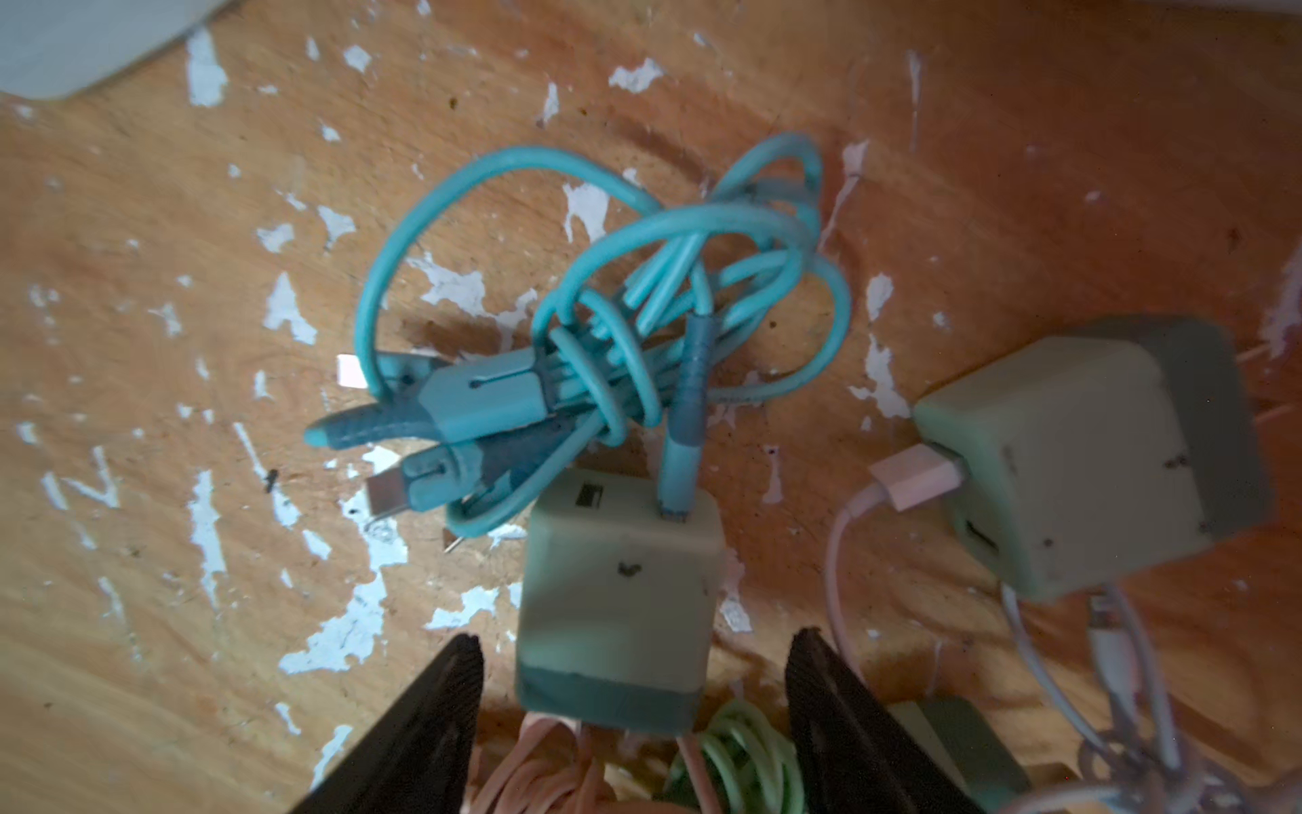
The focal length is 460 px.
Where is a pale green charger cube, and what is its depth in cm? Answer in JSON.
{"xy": [619, 592], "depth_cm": 9.1}
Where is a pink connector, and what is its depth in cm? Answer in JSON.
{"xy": [916, 479], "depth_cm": 9.5}
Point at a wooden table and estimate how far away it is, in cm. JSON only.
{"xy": [177, 494], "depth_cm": 12.5}
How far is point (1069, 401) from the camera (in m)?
0.084
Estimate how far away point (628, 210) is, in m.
0.108
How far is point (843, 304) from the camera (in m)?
0.100
